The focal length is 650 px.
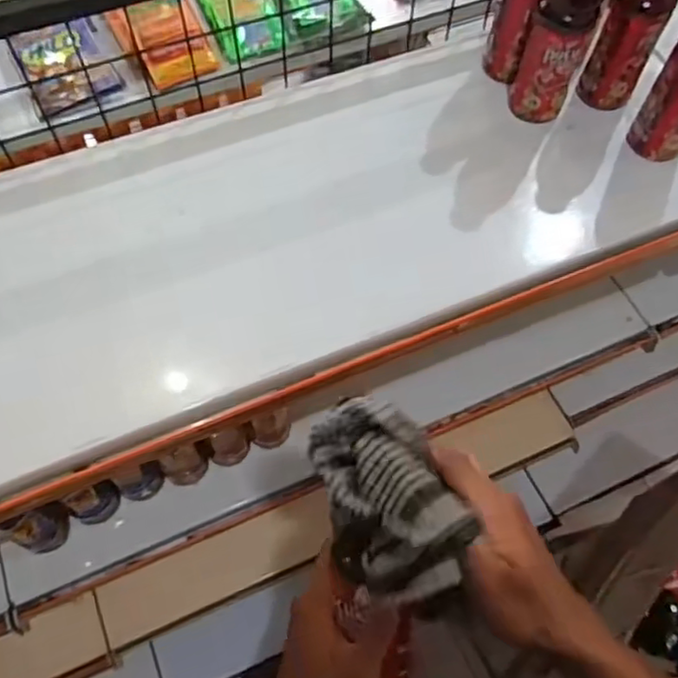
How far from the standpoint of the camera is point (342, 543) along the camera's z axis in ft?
1.371

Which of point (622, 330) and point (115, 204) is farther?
point (622, 330)

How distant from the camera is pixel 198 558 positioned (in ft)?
3.768

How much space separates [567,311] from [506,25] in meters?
0.404

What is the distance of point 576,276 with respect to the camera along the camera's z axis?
606 millimetres

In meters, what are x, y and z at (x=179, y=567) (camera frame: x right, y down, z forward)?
(-0.277, 0.398, 1.134)

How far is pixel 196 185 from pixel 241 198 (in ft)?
0.151

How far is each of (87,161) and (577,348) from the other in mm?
672

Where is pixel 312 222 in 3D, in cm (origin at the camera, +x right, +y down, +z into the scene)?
(-2.4, -10.8, 60.2)

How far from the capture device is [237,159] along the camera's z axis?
2.030 ft

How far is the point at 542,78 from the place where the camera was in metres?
0.619

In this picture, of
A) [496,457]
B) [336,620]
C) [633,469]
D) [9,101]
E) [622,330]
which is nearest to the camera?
[336,620]

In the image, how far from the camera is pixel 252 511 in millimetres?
788

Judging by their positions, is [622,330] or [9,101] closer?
[9,101]

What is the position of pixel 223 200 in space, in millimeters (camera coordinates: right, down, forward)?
(-108, -129, 607)

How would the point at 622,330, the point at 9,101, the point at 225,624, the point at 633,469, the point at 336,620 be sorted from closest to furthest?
the point at 336,620
the point at 9,101
the point at 622,330
the point at 225,624
the point at 633,469

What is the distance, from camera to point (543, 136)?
0.660 metres

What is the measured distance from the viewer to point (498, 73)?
68.8 cm

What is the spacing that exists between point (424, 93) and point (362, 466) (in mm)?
459

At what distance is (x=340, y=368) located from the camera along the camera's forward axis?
1.882ft

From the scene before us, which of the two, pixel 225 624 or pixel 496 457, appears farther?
pixel 225 624

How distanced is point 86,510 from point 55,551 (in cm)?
9.0

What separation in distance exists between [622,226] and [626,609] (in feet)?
1.683
